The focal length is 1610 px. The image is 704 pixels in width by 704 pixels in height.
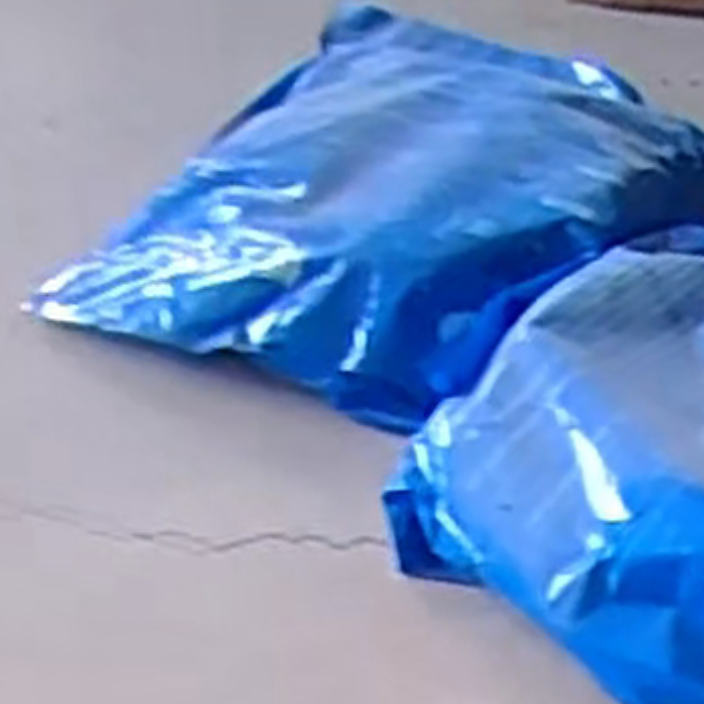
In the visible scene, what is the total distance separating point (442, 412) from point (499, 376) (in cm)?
2.9

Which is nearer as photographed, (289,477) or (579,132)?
(289,477)

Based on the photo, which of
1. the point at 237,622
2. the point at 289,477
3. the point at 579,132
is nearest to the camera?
the point at 237,622

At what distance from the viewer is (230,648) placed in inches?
24.43

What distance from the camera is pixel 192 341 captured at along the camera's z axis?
2.465 feet

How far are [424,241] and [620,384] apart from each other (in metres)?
0.125

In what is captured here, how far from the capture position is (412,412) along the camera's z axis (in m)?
0.710

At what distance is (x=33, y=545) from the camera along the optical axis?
67.0 centimetres

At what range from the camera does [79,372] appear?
29.73 inches

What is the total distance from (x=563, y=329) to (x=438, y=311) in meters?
0.064

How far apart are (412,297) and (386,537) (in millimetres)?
116

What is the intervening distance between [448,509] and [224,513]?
104 mm

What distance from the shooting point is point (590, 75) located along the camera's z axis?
88.7cm

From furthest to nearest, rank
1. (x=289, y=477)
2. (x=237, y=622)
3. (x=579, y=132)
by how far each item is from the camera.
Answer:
1. (x=579, y=132)
2. (x=289, y=477)
3. (x=237, y=622)

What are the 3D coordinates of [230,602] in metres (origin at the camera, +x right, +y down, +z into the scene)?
(-0.048, 0.100, 0.644)

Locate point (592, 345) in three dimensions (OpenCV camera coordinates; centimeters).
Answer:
(10.3, -0.3, 68.7)

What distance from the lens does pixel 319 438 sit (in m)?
0.726

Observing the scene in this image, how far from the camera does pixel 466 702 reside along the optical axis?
0.598m

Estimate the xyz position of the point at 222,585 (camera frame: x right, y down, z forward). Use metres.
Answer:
(-0.052, 0.094, 0.652)

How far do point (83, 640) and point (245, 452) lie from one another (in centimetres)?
13.0

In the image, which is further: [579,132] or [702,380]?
[579,132]

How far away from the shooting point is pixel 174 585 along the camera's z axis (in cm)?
65.2
